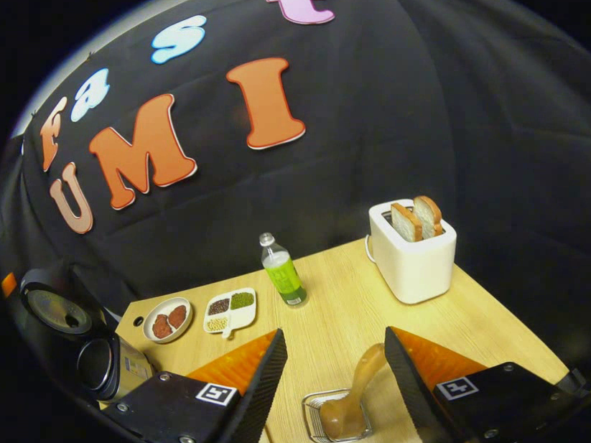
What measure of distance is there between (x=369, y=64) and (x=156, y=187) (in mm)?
759

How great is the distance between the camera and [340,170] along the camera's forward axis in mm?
648

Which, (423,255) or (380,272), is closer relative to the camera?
(423,255)

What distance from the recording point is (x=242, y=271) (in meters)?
0.775

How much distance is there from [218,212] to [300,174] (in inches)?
10.95

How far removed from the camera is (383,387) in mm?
256

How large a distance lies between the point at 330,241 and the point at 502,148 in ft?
2.090

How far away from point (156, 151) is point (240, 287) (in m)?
0.536

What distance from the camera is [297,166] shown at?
2.087 ft

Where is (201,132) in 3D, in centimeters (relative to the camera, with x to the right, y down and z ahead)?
(-27.3, -28.2, 56.6)

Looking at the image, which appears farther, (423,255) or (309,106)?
(309,106)

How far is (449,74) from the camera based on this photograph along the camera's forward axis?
45.1 cm

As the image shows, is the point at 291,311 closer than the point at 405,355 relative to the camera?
No

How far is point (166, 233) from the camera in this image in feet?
2.260

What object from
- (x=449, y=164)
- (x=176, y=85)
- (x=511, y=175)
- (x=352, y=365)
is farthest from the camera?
(x=449, y=164)

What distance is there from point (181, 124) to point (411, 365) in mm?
721

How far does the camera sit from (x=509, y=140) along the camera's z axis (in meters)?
0.366

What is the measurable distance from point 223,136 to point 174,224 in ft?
1.142

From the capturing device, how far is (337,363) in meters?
0.337

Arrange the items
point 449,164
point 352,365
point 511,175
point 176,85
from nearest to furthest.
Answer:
1. point 352,365
2. point 511,175
3. point 176,85
4. point 449,164

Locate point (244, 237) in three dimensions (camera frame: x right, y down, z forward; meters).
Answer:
(-0.164, 0.056, 0.721)

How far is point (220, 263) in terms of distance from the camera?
29.70 inches

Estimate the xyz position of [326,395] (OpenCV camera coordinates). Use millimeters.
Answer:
(37, 328, 276)
